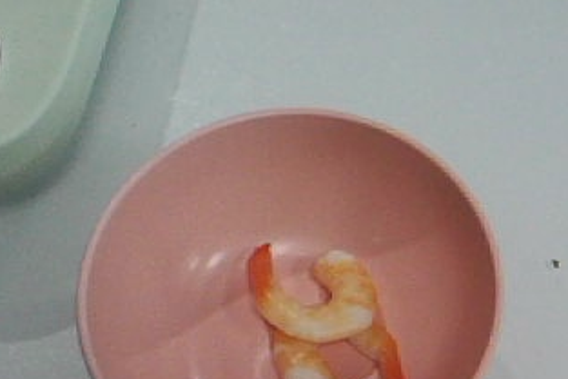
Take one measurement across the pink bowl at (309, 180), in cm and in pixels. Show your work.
Actual size ≈ 13.2 cm
Opposite edges: (78, 300), (499, 300)
Size in the image = 499 - 78 = 421 px
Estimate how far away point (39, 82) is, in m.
0.32
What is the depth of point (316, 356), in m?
0.32
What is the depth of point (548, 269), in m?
0.35
